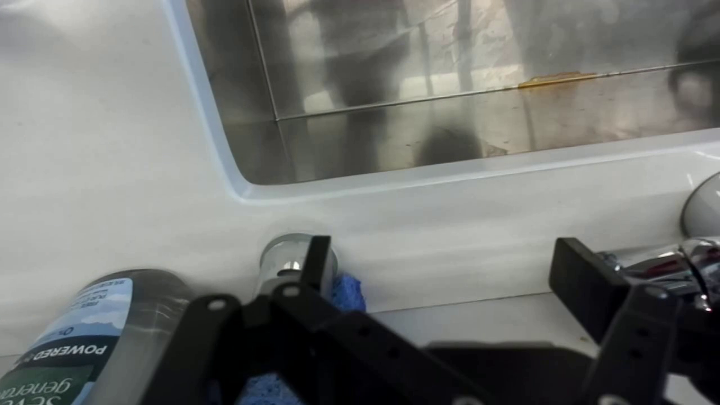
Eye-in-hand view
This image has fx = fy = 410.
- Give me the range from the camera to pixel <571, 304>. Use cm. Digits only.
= 14.5
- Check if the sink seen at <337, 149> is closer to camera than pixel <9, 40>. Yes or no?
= no
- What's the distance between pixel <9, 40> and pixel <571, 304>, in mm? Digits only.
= 257
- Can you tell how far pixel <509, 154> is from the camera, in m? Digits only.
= 0.240
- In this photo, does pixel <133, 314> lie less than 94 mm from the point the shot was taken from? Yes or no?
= no
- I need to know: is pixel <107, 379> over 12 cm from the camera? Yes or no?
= yes
